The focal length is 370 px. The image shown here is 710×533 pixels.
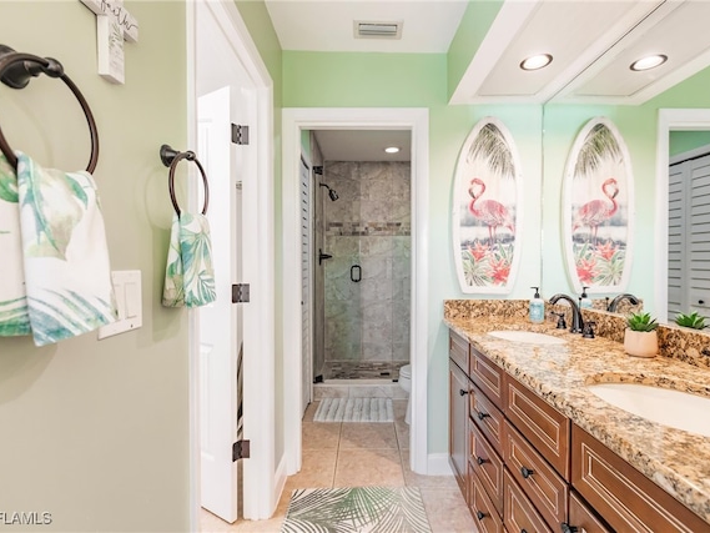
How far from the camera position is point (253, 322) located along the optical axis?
1822 millimetres

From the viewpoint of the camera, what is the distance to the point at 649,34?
137cm

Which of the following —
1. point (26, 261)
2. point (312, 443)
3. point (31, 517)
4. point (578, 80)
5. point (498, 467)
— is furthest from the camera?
point (312, 443)

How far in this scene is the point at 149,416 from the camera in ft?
2.80

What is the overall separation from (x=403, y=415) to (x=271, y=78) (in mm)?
2554

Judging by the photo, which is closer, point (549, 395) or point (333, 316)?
point (549, 395)

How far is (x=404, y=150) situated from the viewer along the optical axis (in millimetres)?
3786

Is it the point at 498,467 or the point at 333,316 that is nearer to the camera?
the point at 498,467

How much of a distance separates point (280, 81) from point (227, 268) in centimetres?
117

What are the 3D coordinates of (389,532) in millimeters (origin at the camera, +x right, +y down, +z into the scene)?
(167, 1259, 1738)

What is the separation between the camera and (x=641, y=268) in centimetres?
144

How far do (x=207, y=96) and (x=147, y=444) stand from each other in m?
1.53

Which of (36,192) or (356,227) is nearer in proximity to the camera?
(36,192)

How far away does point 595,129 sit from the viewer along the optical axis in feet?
5.75

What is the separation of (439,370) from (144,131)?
1.93 meters

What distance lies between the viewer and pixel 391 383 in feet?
11.3

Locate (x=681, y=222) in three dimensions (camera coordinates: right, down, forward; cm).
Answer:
(110, -15, 120)

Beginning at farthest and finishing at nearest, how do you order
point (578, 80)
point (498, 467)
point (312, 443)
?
point (312, 443), point (578, 80), point (498, 467)

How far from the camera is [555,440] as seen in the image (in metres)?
0.97

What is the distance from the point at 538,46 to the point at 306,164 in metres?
1.78

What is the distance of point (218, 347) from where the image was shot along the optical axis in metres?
1.75

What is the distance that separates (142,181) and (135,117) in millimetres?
135

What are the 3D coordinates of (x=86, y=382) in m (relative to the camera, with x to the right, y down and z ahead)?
(-0.48, 0.21, 0.67)
